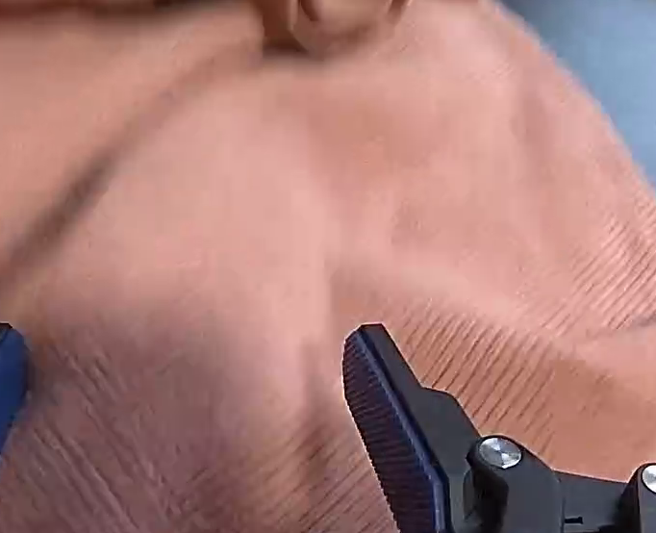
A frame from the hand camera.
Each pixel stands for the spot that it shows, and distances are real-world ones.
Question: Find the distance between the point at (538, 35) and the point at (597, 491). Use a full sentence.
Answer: The distance separating the point at (538, 35) and the point at (597, 491) is roughly 307 millimeters.

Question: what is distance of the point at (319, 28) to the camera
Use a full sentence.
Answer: Measured from the camera, the point at (319, 28) is 220 millimeters away.

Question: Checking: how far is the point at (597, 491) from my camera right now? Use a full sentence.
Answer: From the lens, the point at (597, 491) is about 80 millimeters away.

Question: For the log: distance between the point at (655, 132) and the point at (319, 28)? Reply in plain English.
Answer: Straight-line distance, the point at (655, 132) to the point at (319, 28): 200 millimeters.

